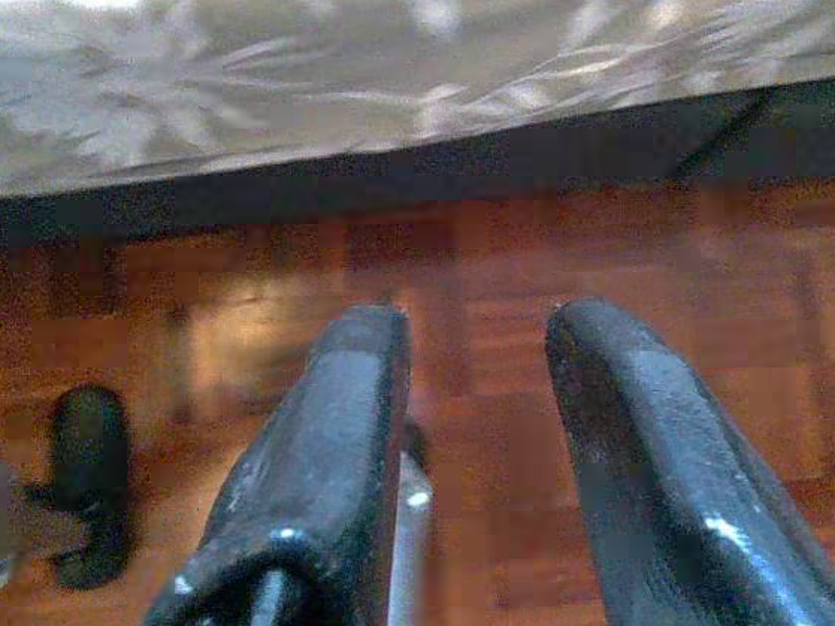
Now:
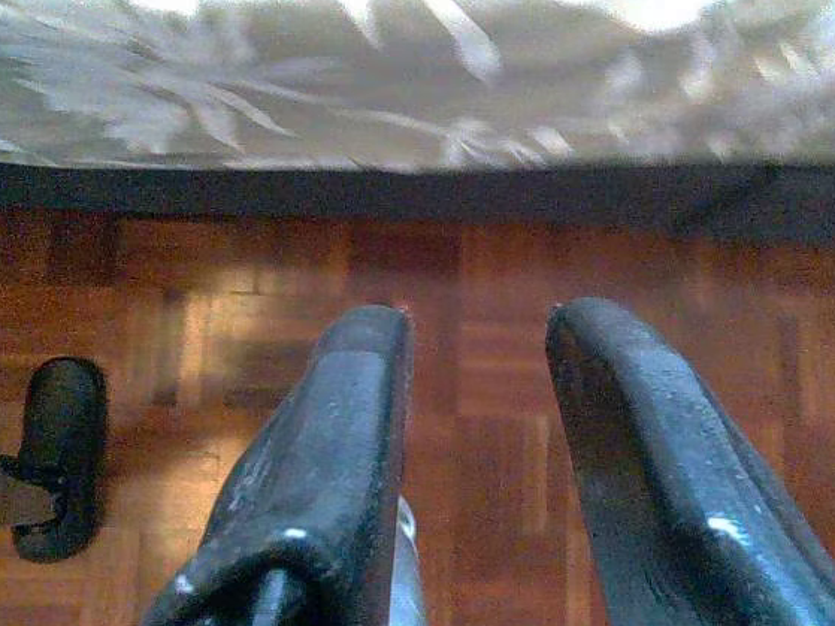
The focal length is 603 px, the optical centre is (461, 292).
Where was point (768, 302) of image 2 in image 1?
[778, 243]
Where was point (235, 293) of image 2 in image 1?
[240, 302]
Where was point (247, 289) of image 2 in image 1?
[251, 296]
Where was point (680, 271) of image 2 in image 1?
[684, 223]
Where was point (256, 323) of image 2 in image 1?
[265, 329]
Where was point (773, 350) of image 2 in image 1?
[789, 291]
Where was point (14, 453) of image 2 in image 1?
[41, 483]
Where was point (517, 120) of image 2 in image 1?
[491, 78]
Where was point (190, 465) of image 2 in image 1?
[217, 478]
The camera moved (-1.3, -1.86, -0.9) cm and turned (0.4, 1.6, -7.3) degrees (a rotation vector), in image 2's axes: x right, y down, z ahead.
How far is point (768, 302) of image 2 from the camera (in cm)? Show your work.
Match in image 1: (778, 243)
Lens distortion: small
With the camera's turn undone = (778, 243) rotated by (-0.4, -1.6, 7.3) degrees = (760, 287)
Shift in y = 287 - 302 = -15 px
Pixels from centre = 287 - 292 = -5 px
Depth = (focal length · move down - pixels from centre · move ahead) / shift = (603 · (-1.86) - (-5) · (-0.9)) / (-15) = (-1121.58 - 4.5) / (-15) = -1126.08 / (-15) = 75.1 cm
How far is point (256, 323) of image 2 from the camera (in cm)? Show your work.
Match in image 1: (265, 329)
Lens distortion: small
With the camera's turn undone = (265, 329) rotated by (-0.4, -1.6, 7.3) degrees = (243, 307)
Shift in y = 307 - 323 = -16 px
Pixels from centre = 307 - 292 = 15 px
Depth = (focal length · move down - pixels from centre · move ahead) / shift = (603 · (-1.86) - 15 · (-0.9)) / (-16) = (-1121.58 - (-13.5)) / (-16) = -1108.08 / (-16) = 69.3 cm
